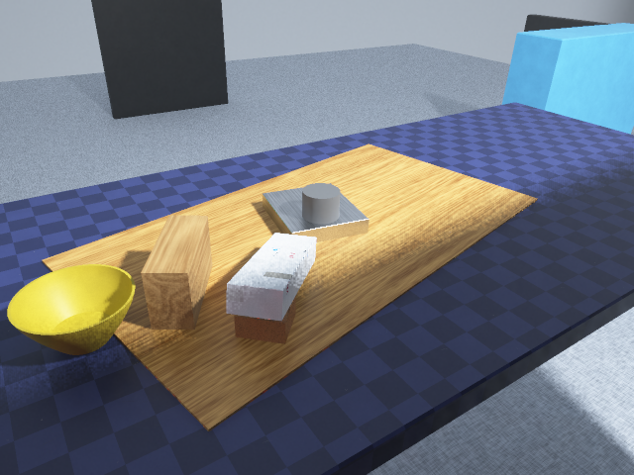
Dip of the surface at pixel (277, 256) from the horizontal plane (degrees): 14
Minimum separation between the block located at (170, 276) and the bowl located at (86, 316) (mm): 6
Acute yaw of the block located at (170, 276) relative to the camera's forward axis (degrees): 3
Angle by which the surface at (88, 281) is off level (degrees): 62
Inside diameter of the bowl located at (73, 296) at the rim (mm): 83
